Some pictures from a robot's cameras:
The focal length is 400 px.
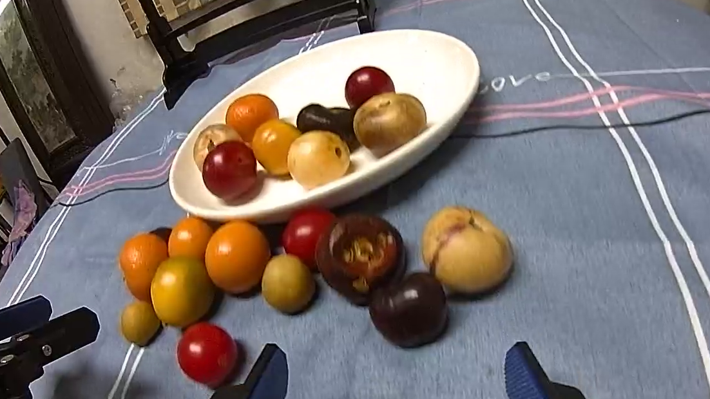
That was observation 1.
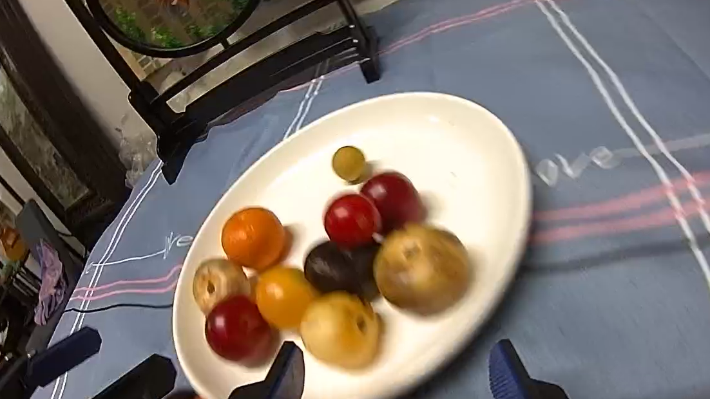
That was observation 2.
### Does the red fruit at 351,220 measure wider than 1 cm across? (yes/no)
yes

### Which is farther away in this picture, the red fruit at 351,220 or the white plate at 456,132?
the white plate

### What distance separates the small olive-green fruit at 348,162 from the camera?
about 27.9 cm

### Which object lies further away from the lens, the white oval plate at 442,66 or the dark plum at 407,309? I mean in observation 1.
the white oval plate

